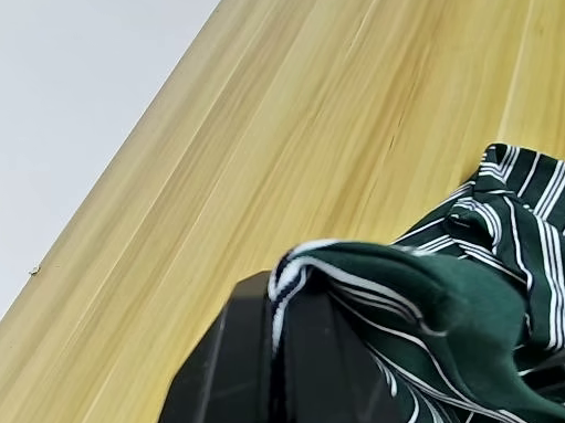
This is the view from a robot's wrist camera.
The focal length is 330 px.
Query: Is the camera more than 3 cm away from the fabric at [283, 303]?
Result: yes
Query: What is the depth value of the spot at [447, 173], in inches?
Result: 11.5 in
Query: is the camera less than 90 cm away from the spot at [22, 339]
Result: yes
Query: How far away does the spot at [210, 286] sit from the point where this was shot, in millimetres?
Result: 364 mm
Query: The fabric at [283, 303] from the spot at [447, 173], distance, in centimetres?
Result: 26.5 cm
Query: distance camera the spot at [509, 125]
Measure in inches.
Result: 11.3 in
